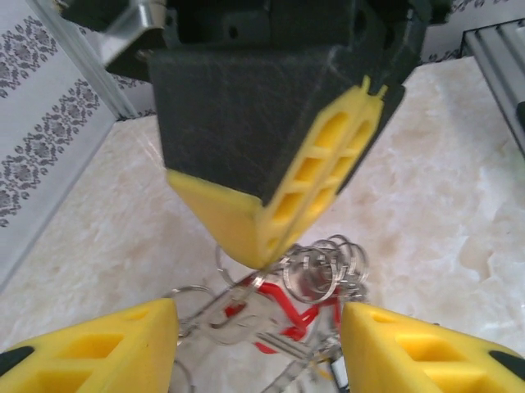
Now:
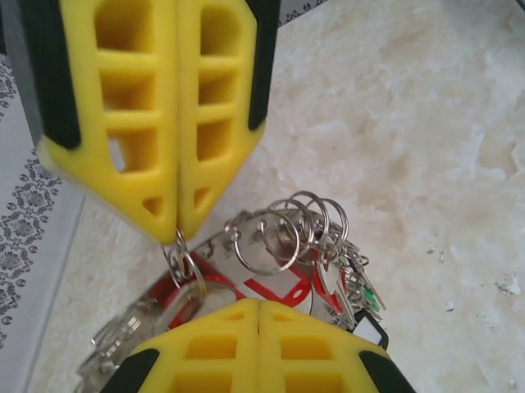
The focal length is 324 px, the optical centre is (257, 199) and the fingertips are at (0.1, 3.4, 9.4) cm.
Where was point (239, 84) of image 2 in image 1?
[347, 165]
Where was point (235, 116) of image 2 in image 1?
[334, 185]
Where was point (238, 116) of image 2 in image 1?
[335, 185]
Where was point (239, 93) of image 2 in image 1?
[343, 171]
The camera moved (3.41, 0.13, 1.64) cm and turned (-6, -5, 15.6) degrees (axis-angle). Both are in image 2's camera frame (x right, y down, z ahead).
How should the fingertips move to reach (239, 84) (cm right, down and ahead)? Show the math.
In image 1: (347, 165)
Lens distortion: small
Corrected for the turn = (347, 165) rotated by (6, 5, -15.6) degrees = (362, 101)
Parallax in x = 362 - 239 = 123 px
Pixels from centre = 362 - 257 = 105 px
Depth = (focal length · move right - pixels from centre · move ahead) / parallax = (324 · 3.41 - 105 · 1.64) / 123 = (1104.84 - 172.2) / 123 = 932.64 / 123 = 7.6 cm
Right of the camera = (x - centre x) · depth / focal length = (239 - 257) · 7.6 / 324 = -0.4 cm
Down from the camera = (y - centre y) · depth / focal length = (84 - 199) · 7.6 / 324 = -2.7 cm
From the fingertips = (right, down, depth) - fingertips = (-0.4, -2.7, 7.6) - (0.1, 3.4, 9.4) = (-0.5, -6.1, -1.8) cm
Between the fingers? no
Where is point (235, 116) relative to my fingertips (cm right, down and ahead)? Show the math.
In image 1: (334, 185)
Lens distortion: small
Corrected for the turn = (334, 185) rotated by (6, 5, -15.6) degrees = (354, 125)
Parallax in x = 354 - 235 = 119 px
Pixels from centre = 354 - 257 = 97 px
Depth = (focal length · move right - pixels from centre · move ahead) / parallax = (324 · 3.41 - 97 · 1.64) / 119 = (1104.84 - 159.08) / 119 = 945.76 / 119 = 7.9 cm
Right of the camera = (x - centre x) · depth / focal length = (235 - 257) · 7.9 / 324 = -0.5 cm
Down from the camera = (y - centre y) · depth / focal length = (116 - 199) · 7.9 / 324 = -2.0 cm
From the fingertips = (right, down, depth) - fingertips = (-0.5, -2.0, 7.9) - (0.1, 3.4, 9.4) = (-0.6, -5.4, -1.5) cm
Between the fingers? no
